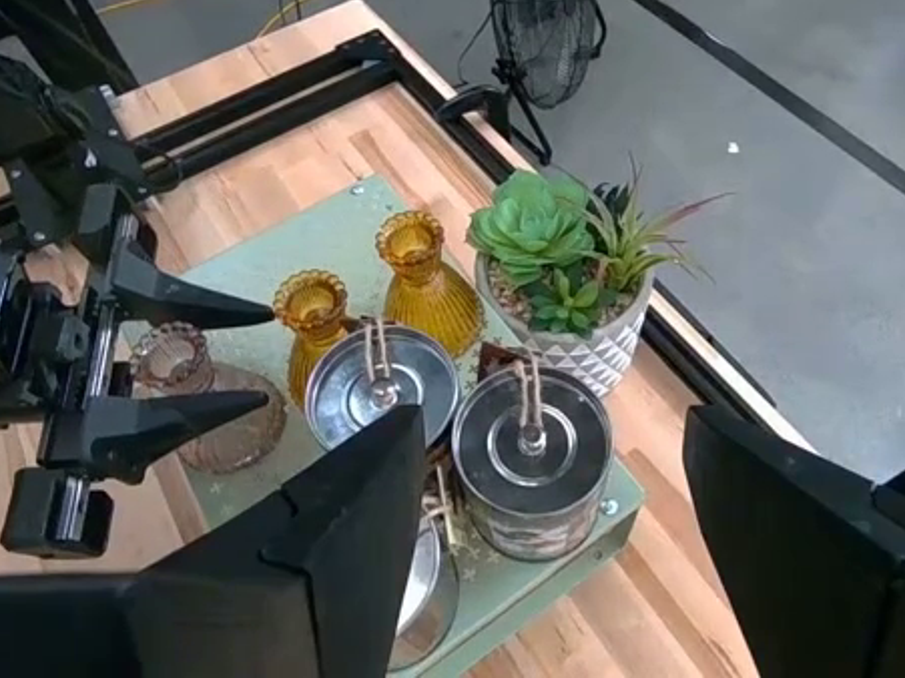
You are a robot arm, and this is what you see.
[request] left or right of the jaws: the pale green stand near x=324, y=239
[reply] left
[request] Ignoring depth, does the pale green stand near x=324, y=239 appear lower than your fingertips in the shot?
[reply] no
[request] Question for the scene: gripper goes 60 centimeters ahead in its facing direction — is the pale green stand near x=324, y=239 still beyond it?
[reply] no
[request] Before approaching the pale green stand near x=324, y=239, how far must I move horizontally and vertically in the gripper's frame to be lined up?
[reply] left: 14.4 centimeters / down: 6.0 centimeters
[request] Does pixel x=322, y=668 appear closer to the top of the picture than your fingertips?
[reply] no
